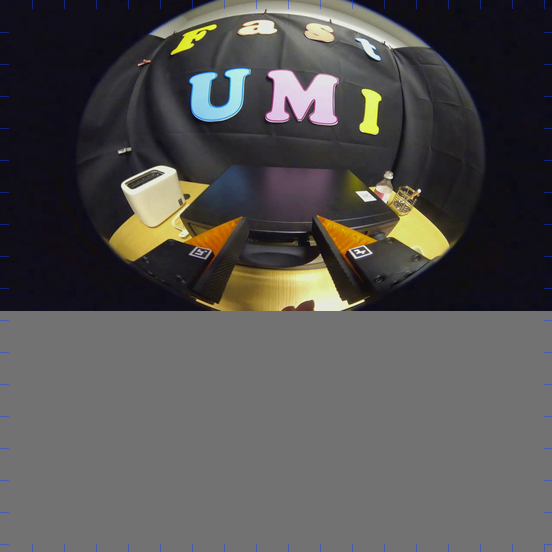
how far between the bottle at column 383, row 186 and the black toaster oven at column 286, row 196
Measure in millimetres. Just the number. 347
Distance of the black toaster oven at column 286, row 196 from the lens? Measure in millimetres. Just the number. 213
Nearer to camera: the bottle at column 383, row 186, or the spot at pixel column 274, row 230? spot at pixel column 274, row 230
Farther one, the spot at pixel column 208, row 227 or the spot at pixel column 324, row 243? spot at pixel column 208, row 227
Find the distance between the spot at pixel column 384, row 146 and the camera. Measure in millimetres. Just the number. 727
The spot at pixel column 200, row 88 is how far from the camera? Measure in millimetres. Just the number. 546
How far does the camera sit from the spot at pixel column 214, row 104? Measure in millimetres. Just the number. 586
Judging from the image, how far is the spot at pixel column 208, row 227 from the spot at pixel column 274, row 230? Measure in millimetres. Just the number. 81
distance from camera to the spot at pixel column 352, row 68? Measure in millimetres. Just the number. 557
